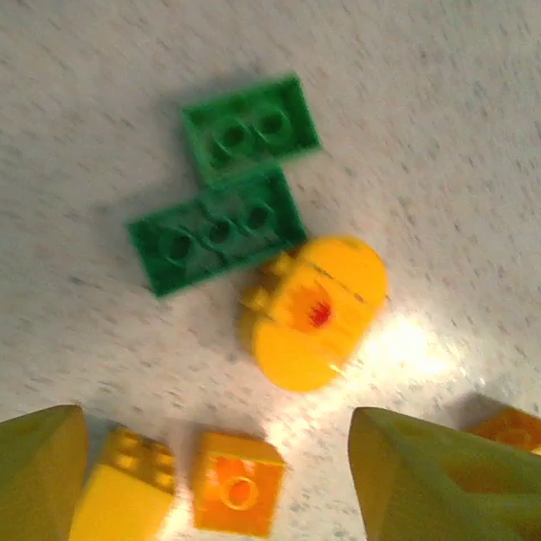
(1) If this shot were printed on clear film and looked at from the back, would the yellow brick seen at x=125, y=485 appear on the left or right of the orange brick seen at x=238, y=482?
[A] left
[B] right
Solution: [B] right
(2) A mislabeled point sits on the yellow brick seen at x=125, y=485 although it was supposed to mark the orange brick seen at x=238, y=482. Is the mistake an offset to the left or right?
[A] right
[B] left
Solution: [B] left
